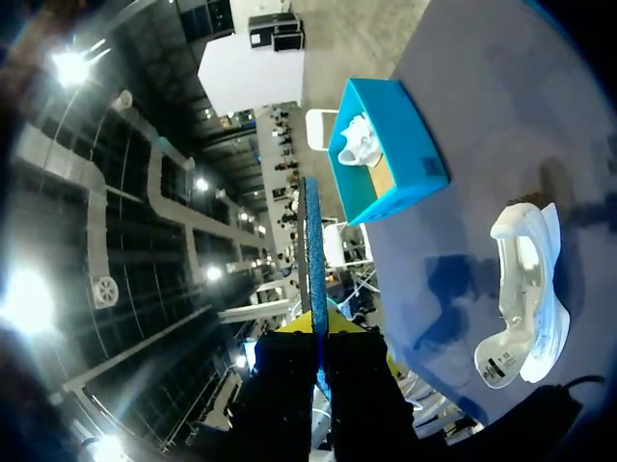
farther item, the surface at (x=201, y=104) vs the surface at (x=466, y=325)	The surface at (x=201, y=104).
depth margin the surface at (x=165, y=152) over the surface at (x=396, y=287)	3.6 m.
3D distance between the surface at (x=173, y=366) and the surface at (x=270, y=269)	4.8 m.
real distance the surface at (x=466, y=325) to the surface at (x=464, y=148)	0.4 m.
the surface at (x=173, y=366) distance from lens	3.2 m.
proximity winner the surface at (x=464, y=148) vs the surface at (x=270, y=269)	The surface at (x=464, y=148).
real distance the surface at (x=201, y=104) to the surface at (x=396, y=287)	7.2 m.
